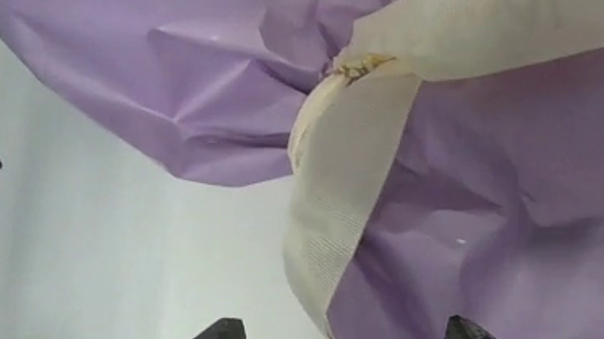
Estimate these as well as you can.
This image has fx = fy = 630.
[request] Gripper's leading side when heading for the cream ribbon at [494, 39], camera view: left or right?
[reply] right
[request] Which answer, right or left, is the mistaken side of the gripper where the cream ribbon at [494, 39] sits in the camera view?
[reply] left
